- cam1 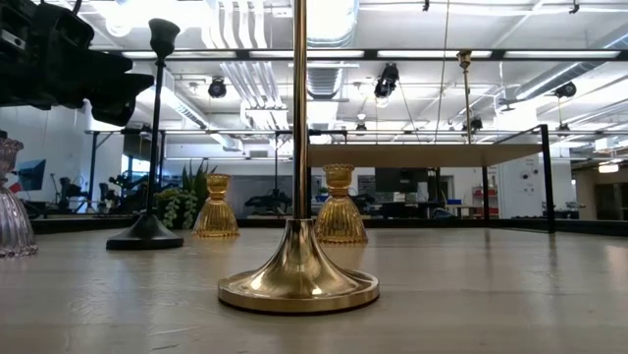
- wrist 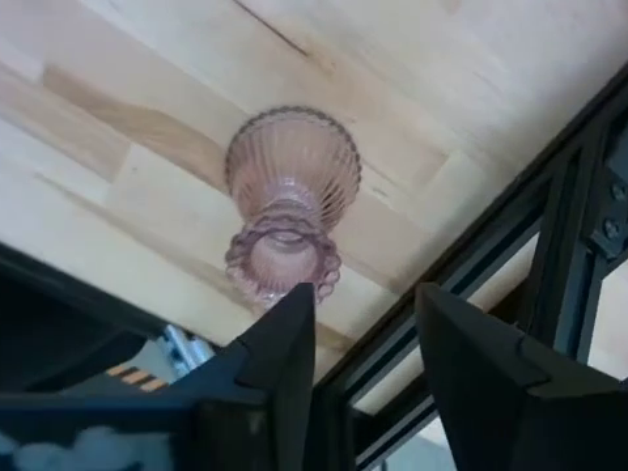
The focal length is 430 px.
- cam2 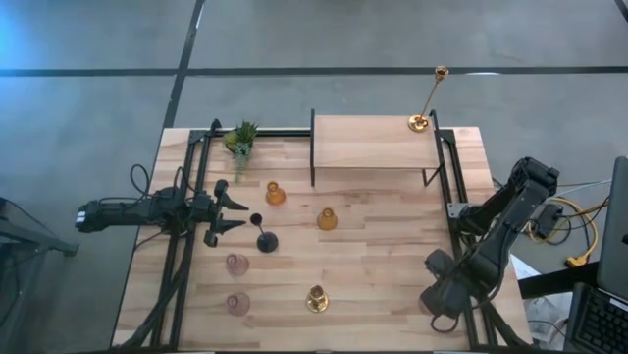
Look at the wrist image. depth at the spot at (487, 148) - 210mm
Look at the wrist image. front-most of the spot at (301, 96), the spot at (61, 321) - the spot at (301, 96)
